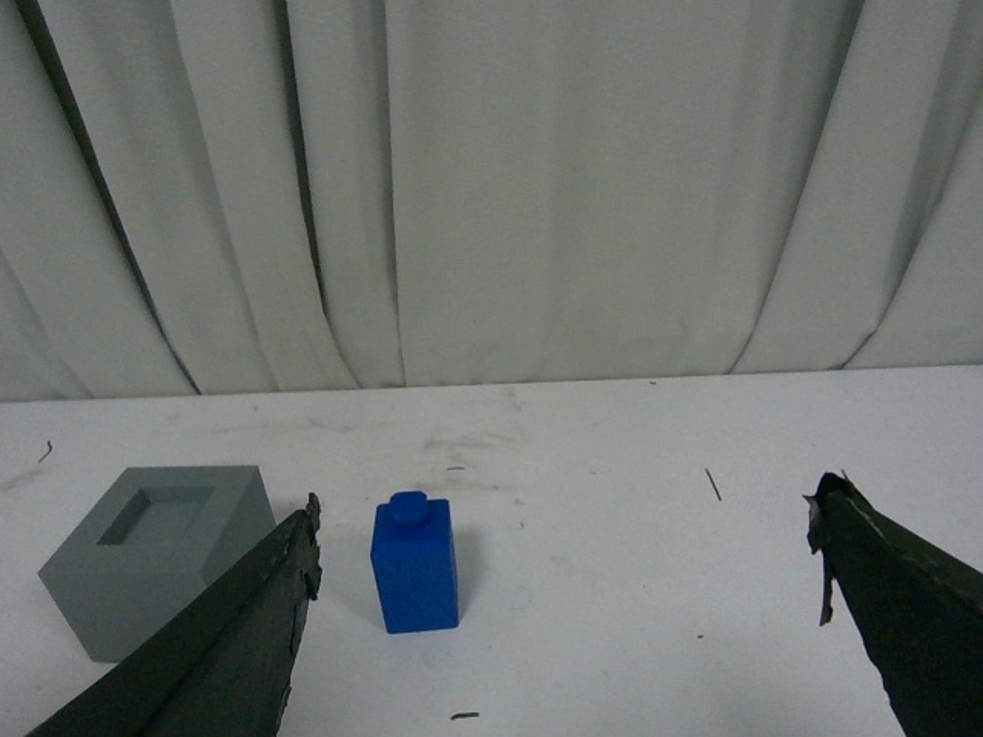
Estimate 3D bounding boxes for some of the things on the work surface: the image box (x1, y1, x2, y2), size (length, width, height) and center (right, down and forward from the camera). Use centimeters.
blue block: [370, 491, 459, 634], [4.5, 3.2, 8.6], [-4.5, 12.1, 36.8] cm

